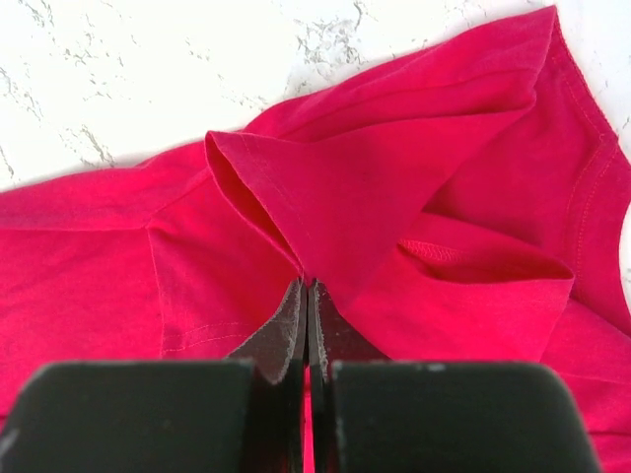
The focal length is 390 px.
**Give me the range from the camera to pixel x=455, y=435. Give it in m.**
About 0.030 metres.

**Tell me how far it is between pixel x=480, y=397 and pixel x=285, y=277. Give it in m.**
About 0.215 metres.

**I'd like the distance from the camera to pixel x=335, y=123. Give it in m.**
About 0.213 metres.

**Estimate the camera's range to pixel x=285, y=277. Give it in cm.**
About 24.4 centimetres.

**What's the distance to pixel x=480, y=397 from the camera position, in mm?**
About 32 millimetres.

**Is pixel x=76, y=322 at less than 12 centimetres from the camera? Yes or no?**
No.

